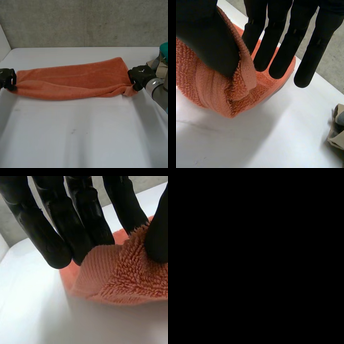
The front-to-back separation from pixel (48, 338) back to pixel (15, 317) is 57 mm.
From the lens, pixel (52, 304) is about 241 mm away.
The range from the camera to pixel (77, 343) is 168 mm.
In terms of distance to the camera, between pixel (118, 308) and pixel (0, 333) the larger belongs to pixel (0, 333).
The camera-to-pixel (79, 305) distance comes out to 214 mm.
